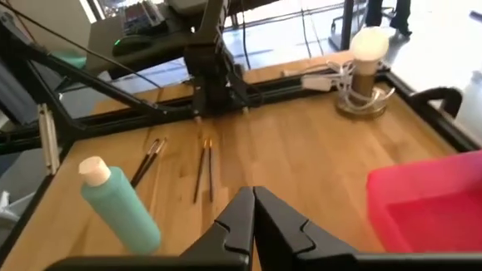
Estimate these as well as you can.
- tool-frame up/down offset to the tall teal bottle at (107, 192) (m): down 0.092
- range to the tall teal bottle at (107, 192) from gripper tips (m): 0.240
